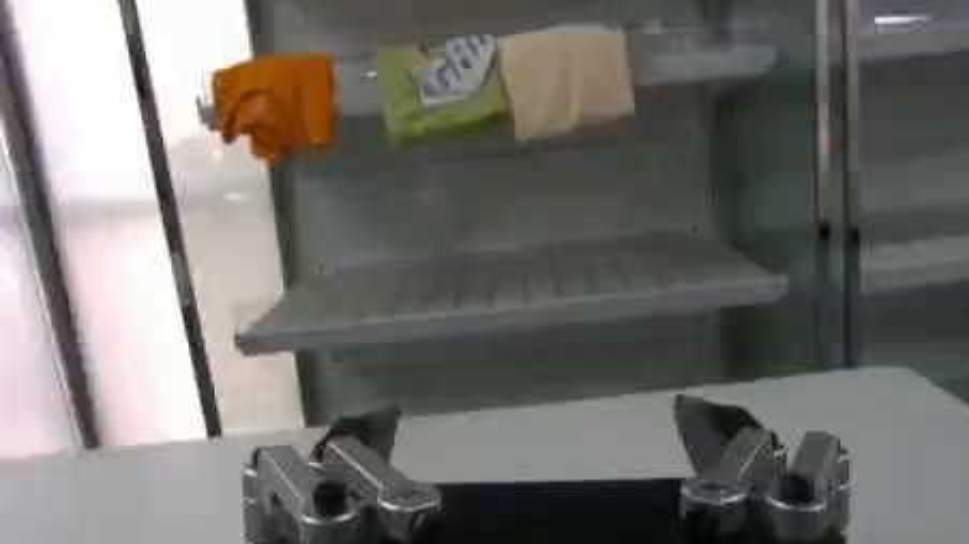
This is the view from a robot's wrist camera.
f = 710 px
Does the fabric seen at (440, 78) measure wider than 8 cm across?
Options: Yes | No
Yes
